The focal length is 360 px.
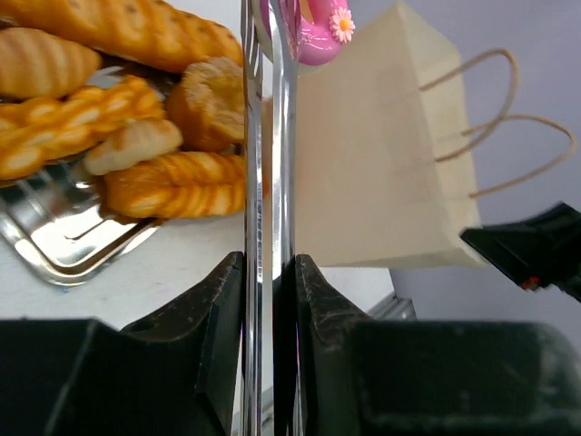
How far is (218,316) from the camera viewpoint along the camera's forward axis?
0.292 ft

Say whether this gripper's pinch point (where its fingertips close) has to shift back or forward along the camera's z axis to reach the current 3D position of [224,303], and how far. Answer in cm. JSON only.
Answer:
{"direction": "back", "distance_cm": 5.2}

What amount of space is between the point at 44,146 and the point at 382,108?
0.375 metres

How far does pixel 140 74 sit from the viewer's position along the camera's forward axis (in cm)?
47.4

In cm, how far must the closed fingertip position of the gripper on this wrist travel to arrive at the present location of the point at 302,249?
37.6

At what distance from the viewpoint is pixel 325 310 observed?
8.7 centimetres

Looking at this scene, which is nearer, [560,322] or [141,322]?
[141,322]

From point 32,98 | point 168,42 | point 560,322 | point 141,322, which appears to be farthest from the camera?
point 560,322

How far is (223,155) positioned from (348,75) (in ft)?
0.651

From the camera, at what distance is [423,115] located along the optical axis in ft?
1.335

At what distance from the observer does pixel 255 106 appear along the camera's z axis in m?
0.137

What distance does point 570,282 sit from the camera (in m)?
0.407

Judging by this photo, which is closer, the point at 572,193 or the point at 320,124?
the point at 320,124

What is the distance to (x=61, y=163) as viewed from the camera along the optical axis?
38.3 cm

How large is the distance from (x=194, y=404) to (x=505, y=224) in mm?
457

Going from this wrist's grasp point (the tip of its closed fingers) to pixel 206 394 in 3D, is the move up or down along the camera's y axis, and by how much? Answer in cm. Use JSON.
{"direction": "down", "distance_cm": 2.1}

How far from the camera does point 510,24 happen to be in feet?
2.220

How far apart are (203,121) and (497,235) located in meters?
0.385

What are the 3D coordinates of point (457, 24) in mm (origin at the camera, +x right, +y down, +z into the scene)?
(360, -409, 731)

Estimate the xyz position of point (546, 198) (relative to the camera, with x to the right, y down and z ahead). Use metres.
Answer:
(0.517, -0.045, 0.694)

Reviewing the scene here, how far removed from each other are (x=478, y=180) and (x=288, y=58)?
2.453 feet

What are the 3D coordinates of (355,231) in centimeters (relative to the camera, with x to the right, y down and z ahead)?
(9.5, 1.3, 47.4)

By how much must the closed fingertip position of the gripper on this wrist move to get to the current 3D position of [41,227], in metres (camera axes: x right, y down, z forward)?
(-0.240, -0.011, 0.208)

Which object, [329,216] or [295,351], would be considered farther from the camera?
[329,216]

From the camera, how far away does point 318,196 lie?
501mm

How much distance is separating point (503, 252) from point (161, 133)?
0.420 meters

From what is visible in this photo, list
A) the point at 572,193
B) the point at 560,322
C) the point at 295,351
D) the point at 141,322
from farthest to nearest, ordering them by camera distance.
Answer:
the point at 560,322, the point at 572,193, the point at 295,351, the point at 141,322
